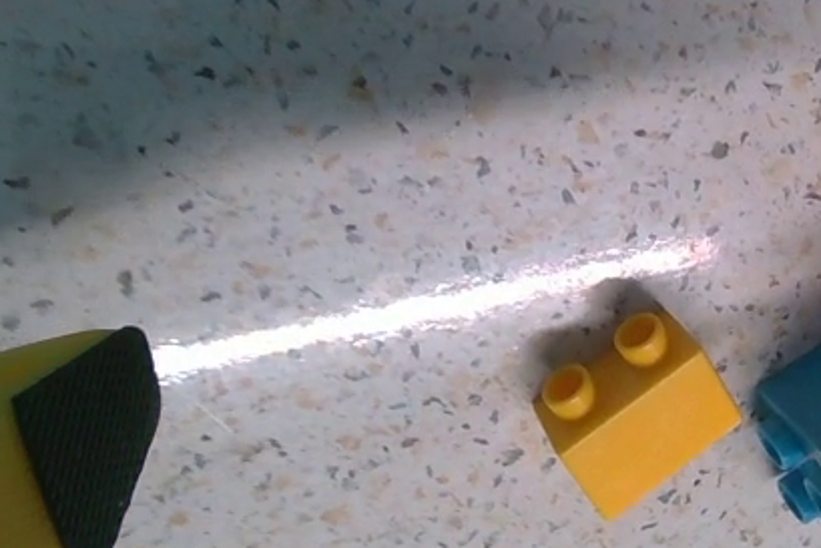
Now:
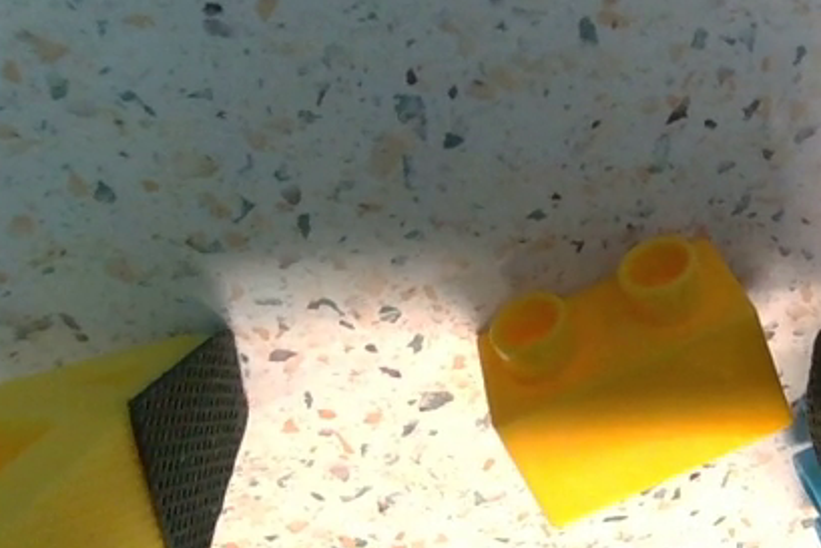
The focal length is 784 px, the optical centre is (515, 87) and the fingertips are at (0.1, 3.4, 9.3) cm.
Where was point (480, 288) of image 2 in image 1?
[529, 370]
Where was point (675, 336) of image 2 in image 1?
[658, 377]
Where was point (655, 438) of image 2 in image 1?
[659, 449]
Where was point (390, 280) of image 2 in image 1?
[472, 376]
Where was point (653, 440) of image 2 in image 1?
[658, 450]
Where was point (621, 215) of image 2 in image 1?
[609, 305]
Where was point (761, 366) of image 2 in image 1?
[715, 385]
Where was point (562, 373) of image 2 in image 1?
[593, 413]
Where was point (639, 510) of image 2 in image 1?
[664, 516]
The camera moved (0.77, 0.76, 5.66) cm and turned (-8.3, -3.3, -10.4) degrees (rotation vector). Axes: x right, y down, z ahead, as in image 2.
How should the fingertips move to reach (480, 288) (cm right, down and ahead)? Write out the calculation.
Match in image 1: (529, 370)
Lens distortion: small
With the camera's turn undone = (529, 370) rotated by (8.3, 3.3, 10.4) degrees = (533, 250)
Parallax in x = 533 - 480 = 53 px
Pixels from centre = 533 - 515 = 18 px
Depth = (focal length × move right - pixels from centre × move ahead) / parallax = (784 × 0.77 - 18 × 5.66) / 53 = (603.68 - 101.88) / 53 = 501.8 / 53 = 9.5 cm
Right of the camera = (x - centre x) × depth / focal length = (480 - 515) × 9.5 / 784 = -0.4 cm
Down from the camera = (y - centre y) × depth / focal length = (288 - 87) × 9.5 / 784 = 2.4 cm
Offset = (right, down, depth) - fingertips = (-0.4, 2.4, 9.5) - (0.1, 3.4, 9.3) = (-0.5, -1.0, 0.2) cm
Is that point where the fingertips would close? maybe
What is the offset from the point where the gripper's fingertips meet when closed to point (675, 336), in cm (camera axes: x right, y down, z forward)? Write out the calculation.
Match in image 1: (658, 377)
Lens distortion: small
With the camera's turn undone = (658, 377) rotated by (8.3, 3.3, 10.4) degrees = (655, 280)
Parallax in y = 280 - 336 = -56 px
Pixels from centre = 280 - 87 = 193 px
Depth = (focal length × move down - pixels from centre × move ahead) / parallax = (784 × 0.76 - 193 × 5.66) / (-56) = (595.84 - 1092.38) / (-56) = -496.54 / (-56) = 8.9 cm
Right of the camera = (x - centre x) × depth / focal length = (675 - 515) × 8.9 / 784 = 1.8 cm
Down from the camera = (y - centre y) × depth / focal length = (336 - 87) × 8.9 / 784 = 2.8 cm
Offset = (right, down, depth) - fingertips = (1.8, 2.8, 8.9) - (0.1, 3.4, 9.3) = (1.7, -0.6, -0.4) cm
Is that point where the fingertips would close? yes
